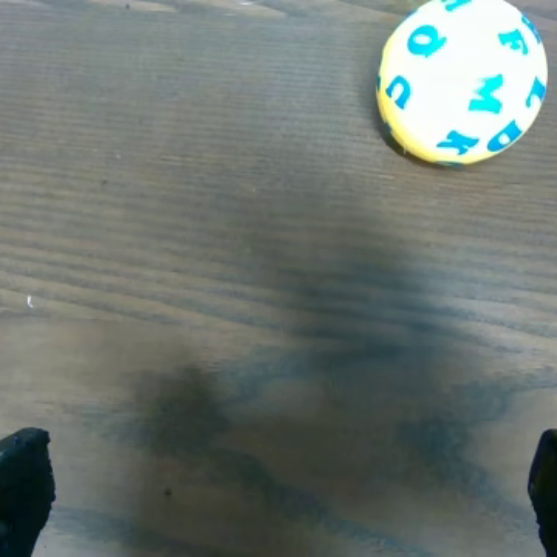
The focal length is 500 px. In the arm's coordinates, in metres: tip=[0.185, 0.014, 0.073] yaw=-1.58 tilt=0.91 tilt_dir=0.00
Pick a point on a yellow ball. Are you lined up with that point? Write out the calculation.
Yellow ball: pixel (463, 67)
Going straight down, the gripper lands at: (284, 487)
Offset right in the image ≈ 0.063 m
Offset up in the image ≈ 0.132 m
Image right, in the arm's axes = (cos(yaw), sin(yaw)) = (cos(-1.58), sin(-1.58)) = (-0.009, -1.000)
Image up, in the arm's axes = (-sin(yaw), cos(yaw)) = (1.000, -0.009)
Move = offset right × image right + offset up × image up = 0.063 × (-0.009, -1.000) + 0.132 × (1.000, -0.009) = (0.131, -0.064) m
New position = tip + move = (0.185, 0.014) + (0.131, -0.064) = (0.316, -0.050) m
Distance to move = √(0.131² + (-0.064)²) = 0.146 m
Lined up (within 0.02 m)? 0.146 ≥ 0.02, so no
